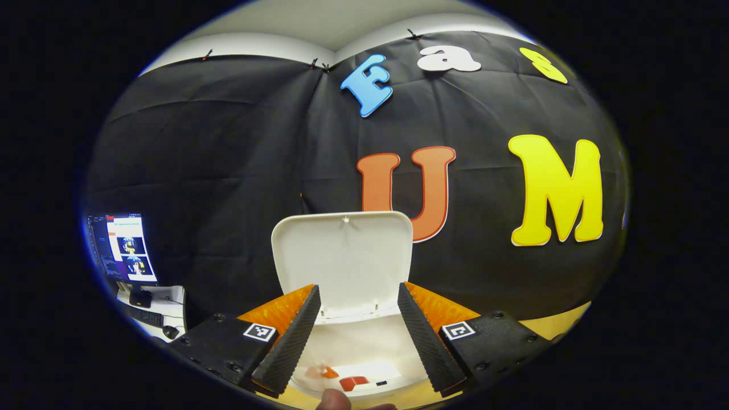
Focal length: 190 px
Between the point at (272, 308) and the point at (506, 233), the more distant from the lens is the point at (506, 233).
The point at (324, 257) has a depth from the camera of 0.218 m.
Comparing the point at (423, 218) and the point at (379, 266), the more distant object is the point at (423, 218).
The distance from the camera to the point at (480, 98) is 0.336 m.
